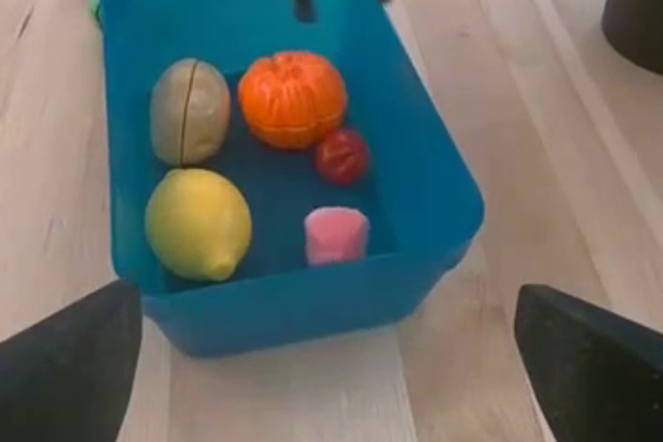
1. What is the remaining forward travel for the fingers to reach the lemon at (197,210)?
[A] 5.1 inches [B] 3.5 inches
A
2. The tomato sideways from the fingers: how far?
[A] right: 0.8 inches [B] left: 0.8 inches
A
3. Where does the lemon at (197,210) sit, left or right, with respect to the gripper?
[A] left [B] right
A
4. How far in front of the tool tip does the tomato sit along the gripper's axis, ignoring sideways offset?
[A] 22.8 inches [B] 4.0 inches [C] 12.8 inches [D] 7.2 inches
D
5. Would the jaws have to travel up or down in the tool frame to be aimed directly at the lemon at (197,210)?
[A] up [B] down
B
